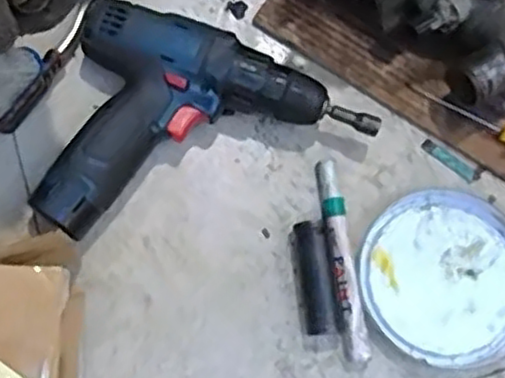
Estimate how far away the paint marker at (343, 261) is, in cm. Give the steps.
Edges: (322, 160), (360, 364)
True size parallel to the image plane ≈ 14.7 cm
Size in the image = √((360 - 322)² + (364 - 160)²) = 208 px
Focal length ≈ 710 px
Depth = focal length × true size / size in the image = 710 × 14.7 / 208 = 50.2 cm
